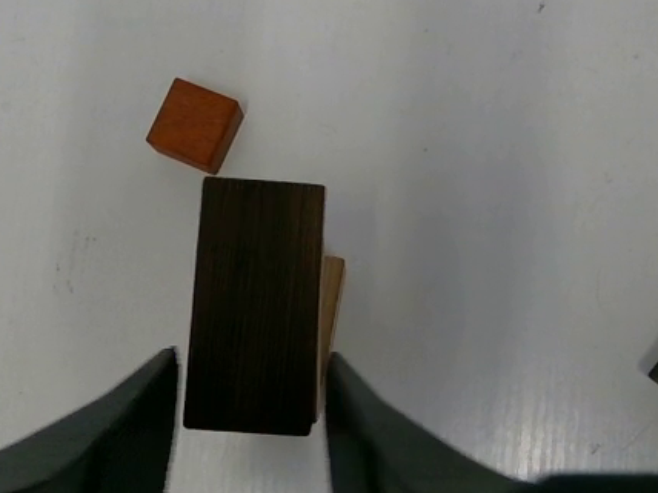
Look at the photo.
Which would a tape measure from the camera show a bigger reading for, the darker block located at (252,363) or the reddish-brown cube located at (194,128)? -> the reddish-brown cube
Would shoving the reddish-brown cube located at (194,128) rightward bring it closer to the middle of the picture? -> yes
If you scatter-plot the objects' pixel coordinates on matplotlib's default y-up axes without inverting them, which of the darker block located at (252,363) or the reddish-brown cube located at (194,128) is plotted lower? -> the reddish-brown cube
